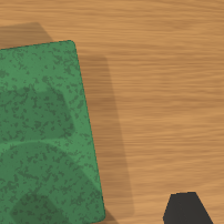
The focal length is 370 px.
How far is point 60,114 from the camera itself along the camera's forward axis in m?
0.210

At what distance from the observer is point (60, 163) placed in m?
0.206

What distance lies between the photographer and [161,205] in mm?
252

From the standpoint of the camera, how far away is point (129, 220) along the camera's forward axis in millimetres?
244

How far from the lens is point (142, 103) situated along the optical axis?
0.850 ft

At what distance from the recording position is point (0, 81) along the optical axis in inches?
8.04

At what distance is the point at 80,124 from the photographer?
213mm
